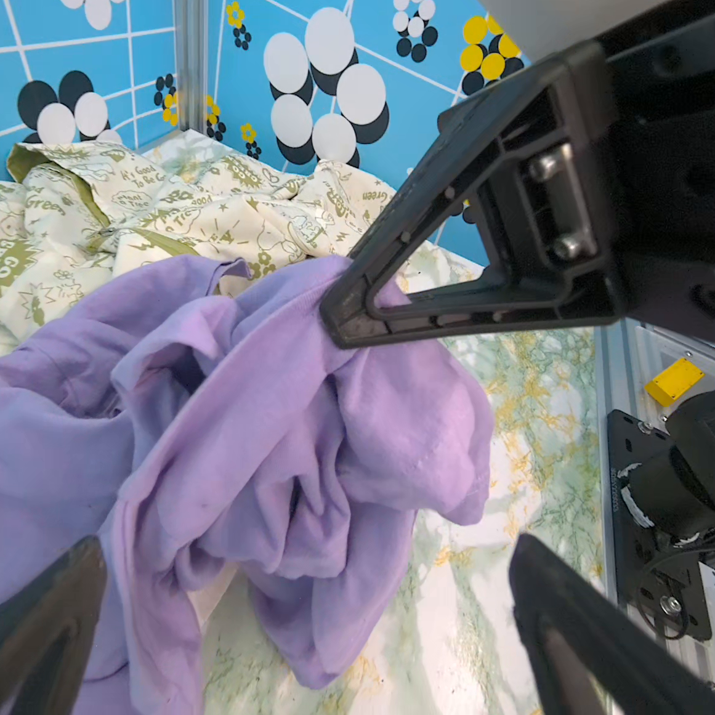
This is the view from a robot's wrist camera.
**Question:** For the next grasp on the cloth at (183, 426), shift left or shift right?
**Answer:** That's left.

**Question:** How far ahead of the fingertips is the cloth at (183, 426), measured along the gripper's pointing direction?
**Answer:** Approx. 4 cm.

